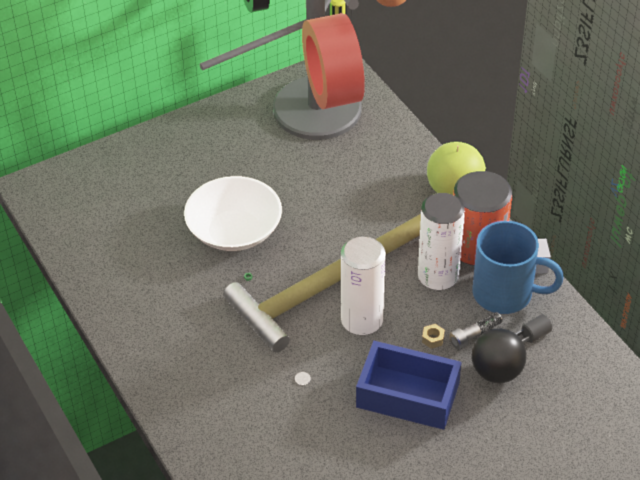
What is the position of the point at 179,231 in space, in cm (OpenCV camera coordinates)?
(-18.9, -1.1, 198.5)

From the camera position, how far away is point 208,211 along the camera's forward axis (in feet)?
6.539

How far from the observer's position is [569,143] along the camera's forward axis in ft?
8.126

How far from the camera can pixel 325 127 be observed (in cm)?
209.9

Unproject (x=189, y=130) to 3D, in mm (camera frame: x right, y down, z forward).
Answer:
(-188, -157, 2118)

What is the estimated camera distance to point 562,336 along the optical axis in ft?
6.084

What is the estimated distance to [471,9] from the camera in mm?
3638

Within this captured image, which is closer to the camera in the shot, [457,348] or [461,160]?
[457,348]

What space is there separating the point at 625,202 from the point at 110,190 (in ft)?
2.828

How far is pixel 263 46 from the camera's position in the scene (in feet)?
7.562

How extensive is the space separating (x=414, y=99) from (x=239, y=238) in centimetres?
152.0

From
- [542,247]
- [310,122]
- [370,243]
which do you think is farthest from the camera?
[310,122]

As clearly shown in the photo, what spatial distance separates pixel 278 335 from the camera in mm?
1827

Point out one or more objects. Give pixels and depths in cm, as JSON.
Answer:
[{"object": "ball", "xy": [499, 355], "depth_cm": 176.0}]

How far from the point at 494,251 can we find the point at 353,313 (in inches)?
8.35

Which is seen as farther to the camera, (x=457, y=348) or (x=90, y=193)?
(x=90, y=193)

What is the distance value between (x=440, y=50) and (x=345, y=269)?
1.842 meters

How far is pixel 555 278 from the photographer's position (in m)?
1.849
